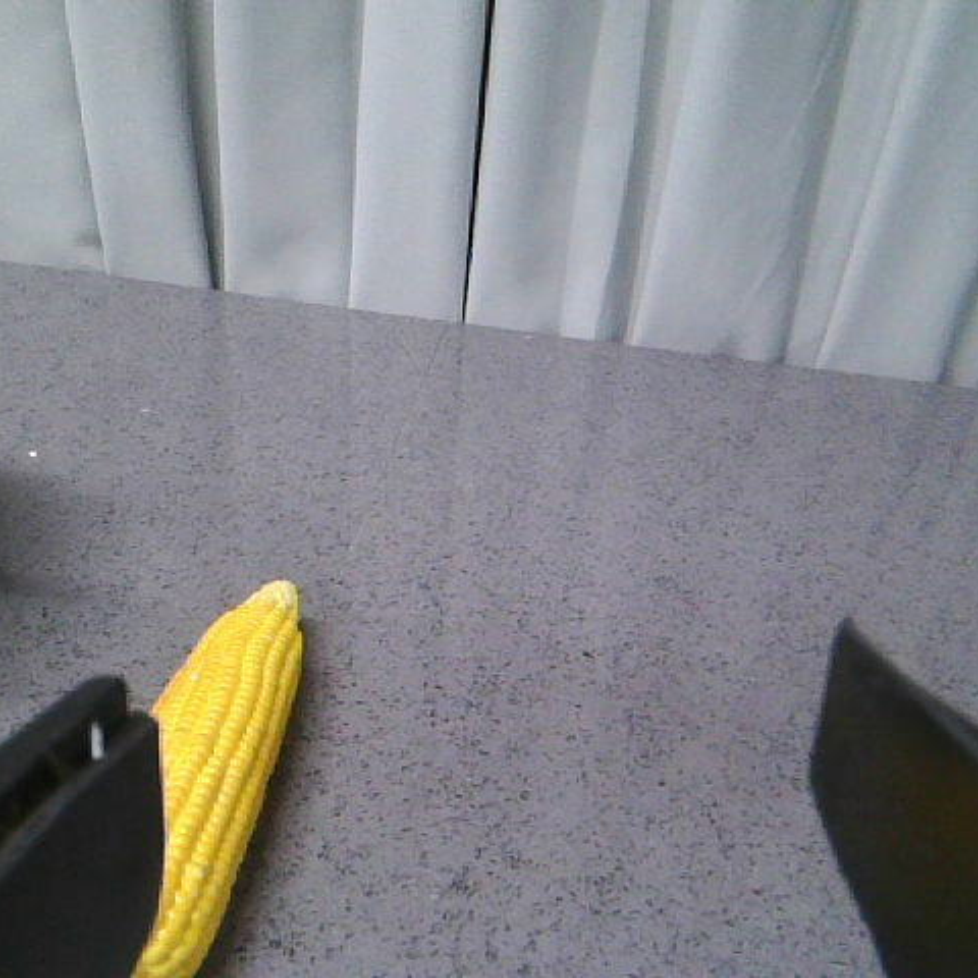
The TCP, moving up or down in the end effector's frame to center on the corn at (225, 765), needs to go 13.8 centimeters down.
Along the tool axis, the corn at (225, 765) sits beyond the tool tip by 17.8 centimeters.
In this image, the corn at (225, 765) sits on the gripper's left.
